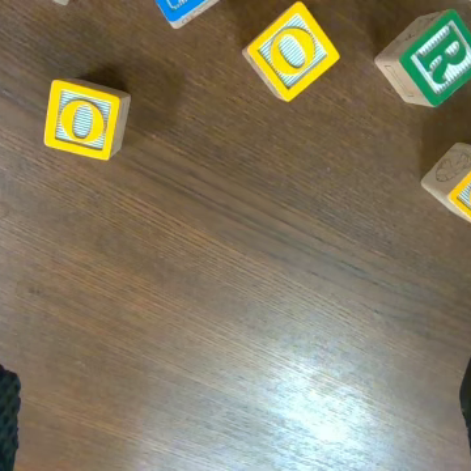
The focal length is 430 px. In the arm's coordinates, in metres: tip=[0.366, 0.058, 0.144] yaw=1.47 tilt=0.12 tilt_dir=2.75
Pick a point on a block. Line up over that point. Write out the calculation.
Block: pixel (292, 54)
Going straight down, the gripper lands at: (216, 205)
Error right in the image ~ 0.032 m
Error up in the image ~ 0.077 m
Image right, in the arm's axes = (cos(yaw), sin(yaw)) = (cos(1.47), sin(1.47)) = (0.101, 0.995)
Image up, in the arm's axes = (-sin(yaw), cos(yaw)) = (-0.995, 0.101)
Move = error right * image right + error up * image up = 0.032 * (0.101, 0.995) + 0.077 * (-0.995, 0.101) = (-0.073, 0.040) m
New position = tip + move = (0.366, 0.058) + (-0.073, 0.040) = (0.293, 0.098) m
Length of the move = sqrt((-0.073)**2 + 0.040**2) = 0.083 m
Lined up to begin with (within 0.02 m)? 0.083 >= 0.02, so no
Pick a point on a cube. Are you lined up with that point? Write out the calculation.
Cube: pixel (88, 109)
Going straight down, the gripper lands at: (216, 205)
Error right in the image ~ -0.058 m
Error up in the image ~ 0.053 m
Image right, in the arm's axes = (cos(yaw), sin(yaw)) = (cos(1.47), sin(1.47)) = (0.101, 0.995)
Image up, in the arm's axes = (-sin(yaw), cos(yaw)) = (-0.995, 0.101)
Move = error right * image right + error up * image up = -0.058 * (0.101, 0.995) + 0.053 * (-0.995, 0.101) = (-0.059, -0.052) m
New position = tip + move = (0.366, 0.058) + (-0.059, -0.052) = (0.307, 0.006) m
Length of the move = sqrt((-0.059)**2 + (-0.052)**2) = 0.079 m
Lined up (within 0.02 m)? 0.079 >= 0.02, so no
